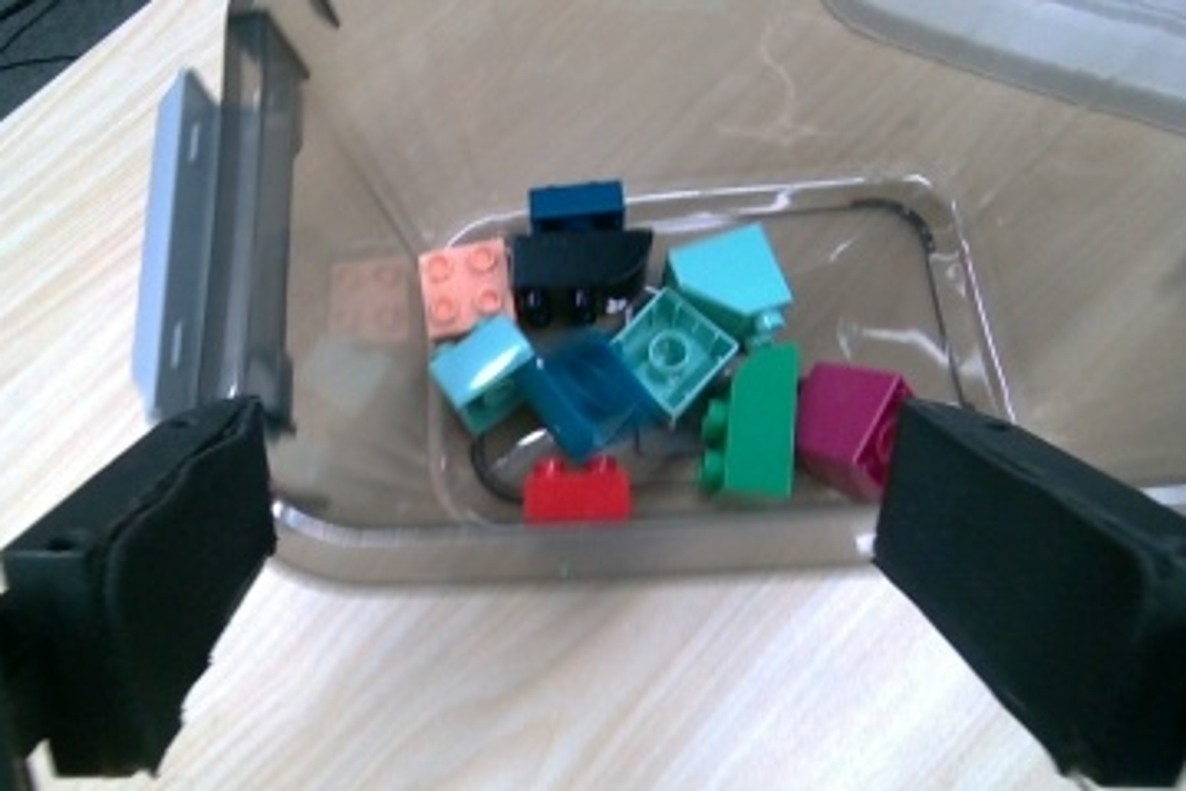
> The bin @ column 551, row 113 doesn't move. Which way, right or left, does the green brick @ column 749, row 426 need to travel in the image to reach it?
Left
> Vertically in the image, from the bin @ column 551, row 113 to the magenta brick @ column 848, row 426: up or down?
Down
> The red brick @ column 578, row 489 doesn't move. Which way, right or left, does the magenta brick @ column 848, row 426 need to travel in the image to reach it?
Left
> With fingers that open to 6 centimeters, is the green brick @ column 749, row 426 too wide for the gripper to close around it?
No
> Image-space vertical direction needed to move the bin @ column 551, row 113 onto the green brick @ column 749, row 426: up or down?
Down
